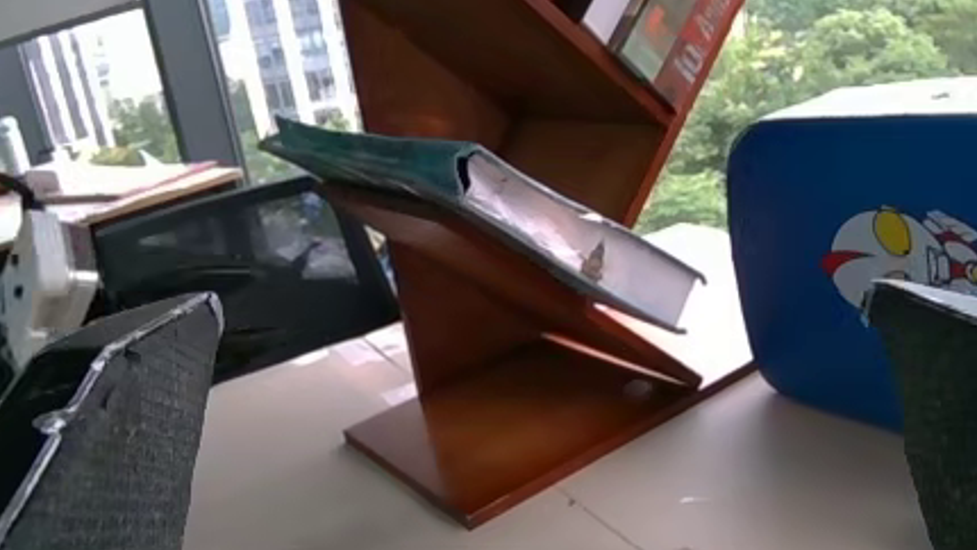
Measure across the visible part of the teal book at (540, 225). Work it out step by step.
Physical size ≈ 19.2 cm
Opposite edges: (328, 130), (689, 292)
Size in the image = √((689 − 328)² + (292 − 130)²) = 396 px
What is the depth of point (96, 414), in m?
0.07
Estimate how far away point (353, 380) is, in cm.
65.9
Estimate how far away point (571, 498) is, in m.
0.46
